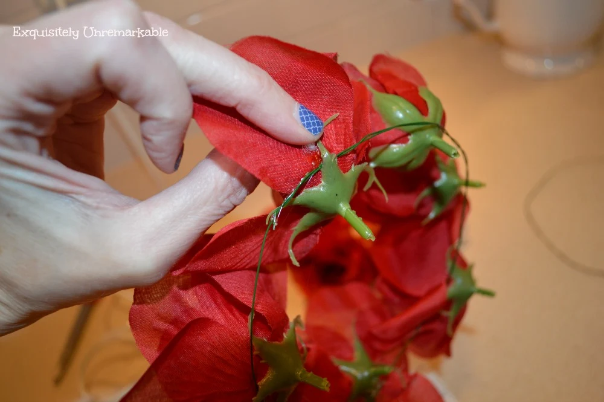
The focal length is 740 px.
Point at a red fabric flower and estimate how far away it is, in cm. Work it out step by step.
Position in the image: (309, 93)
Edge pixels: (212, 144), (360, 86)
Size in pixels = √((360 - 212)² + (144 - 86)²) = 159 px
True size ≈ 5.4 cm
Depth = focal length · true size / size in pixels = 740 · 5.4 / 159 = 25.1 cm
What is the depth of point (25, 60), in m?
0.218
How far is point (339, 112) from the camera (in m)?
0.258
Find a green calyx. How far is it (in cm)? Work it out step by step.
Position in the image: (330, 198)
Edge pixels: (292, 261), (363, 163)
Size in pixels = √((363 - 292)² + (261 - 163)²) = 121 px
True size ≈ 4.1 cm
Depth = focal length · true size / size in pixels = 740 · 4.1 / 121 = 25.1 cm
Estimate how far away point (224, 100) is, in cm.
23.6
